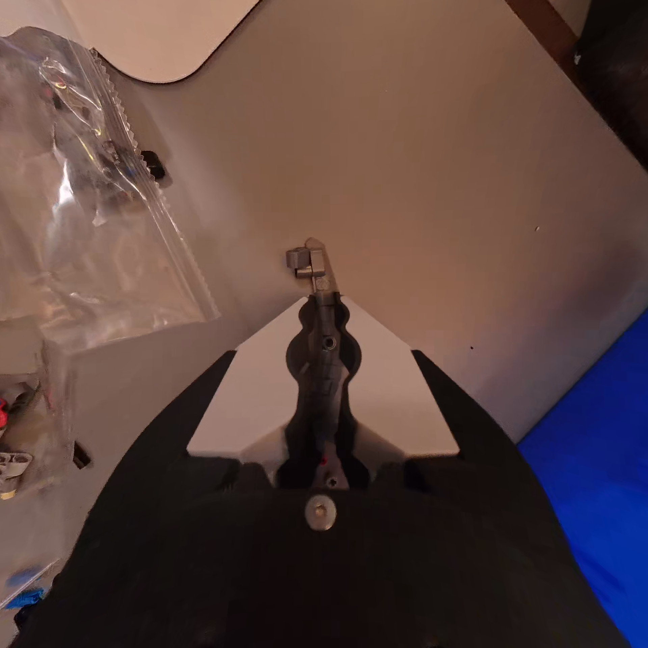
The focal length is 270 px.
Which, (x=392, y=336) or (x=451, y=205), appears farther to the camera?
(x=451, y=205)

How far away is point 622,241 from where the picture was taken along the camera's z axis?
0.576ft

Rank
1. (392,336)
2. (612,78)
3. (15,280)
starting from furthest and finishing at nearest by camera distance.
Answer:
(612,78) > (15,280) > (392,336)

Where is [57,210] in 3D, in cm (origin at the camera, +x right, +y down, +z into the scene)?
(-12.7, -5.4, 13.0)

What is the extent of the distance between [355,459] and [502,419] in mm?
99

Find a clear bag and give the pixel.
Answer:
(87, 210)

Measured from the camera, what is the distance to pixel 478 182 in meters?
0.162

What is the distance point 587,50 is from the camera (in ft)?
0.508

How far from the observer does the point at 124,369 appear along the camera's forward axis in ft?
0.482

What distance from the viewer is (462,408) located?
2.93 inches

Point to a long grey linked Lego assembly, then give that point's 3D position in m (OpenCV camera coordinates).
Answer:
(308, 263), at (-0.009, -0.033, 0.151)

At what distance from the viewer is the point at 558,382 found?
0.178 metres

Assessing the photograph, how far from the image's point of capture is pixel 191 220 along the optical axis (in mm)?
145

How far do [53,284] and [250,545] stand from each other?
0.148 meters

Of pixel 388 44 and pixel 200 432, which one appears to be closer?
pixel 200 432

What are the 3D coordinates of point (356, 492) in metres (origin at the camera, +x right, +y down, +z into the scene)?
(0.006, 0.032, 0.052)

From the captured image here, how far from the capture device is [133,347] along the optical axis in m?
0.146

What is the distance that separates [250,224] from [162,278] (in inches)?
2.39
